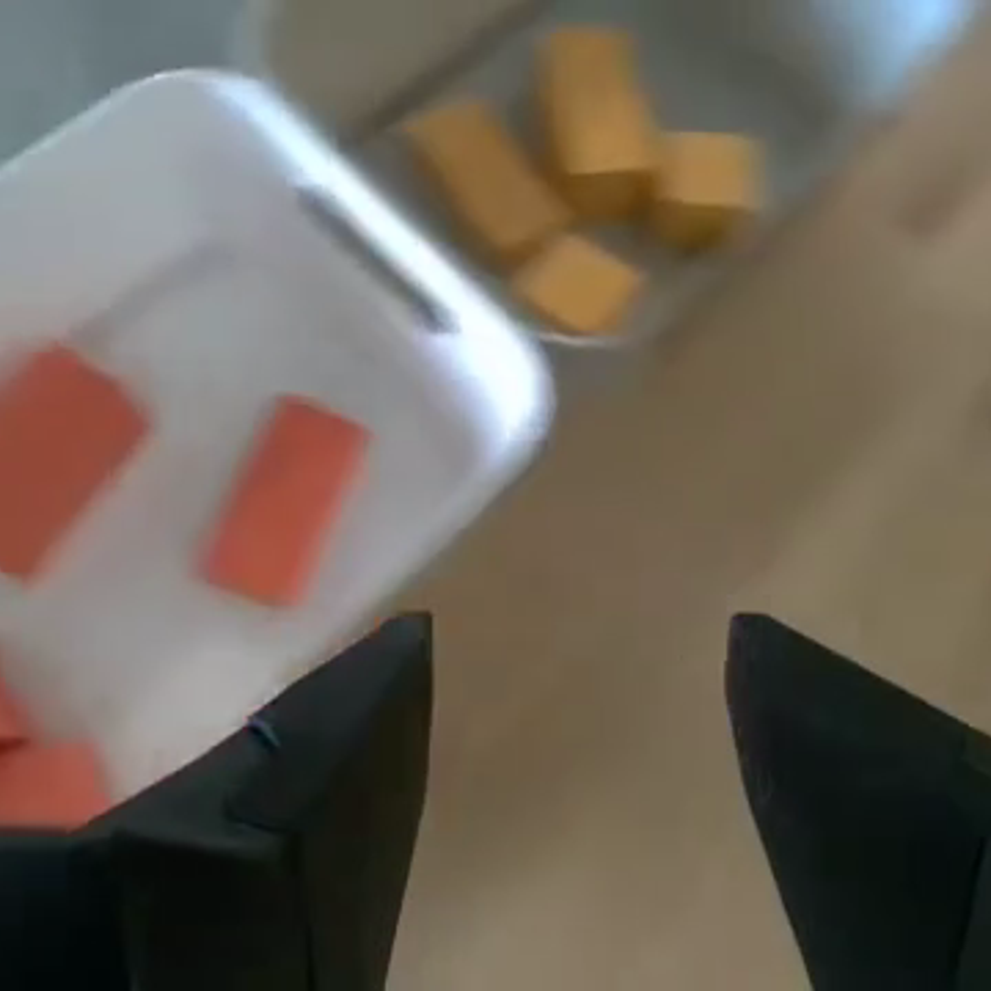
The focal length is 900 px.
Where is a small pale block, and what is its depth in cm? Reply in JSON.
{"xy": [576, 284], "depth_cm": 28.2}
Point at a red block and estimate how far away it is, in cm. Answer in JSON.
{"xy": [50, 436], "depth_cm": 25.8}
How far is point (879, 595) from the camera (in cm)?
29.5
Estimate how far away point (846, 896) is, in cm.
7.8
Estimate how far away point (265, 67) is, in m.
0.246
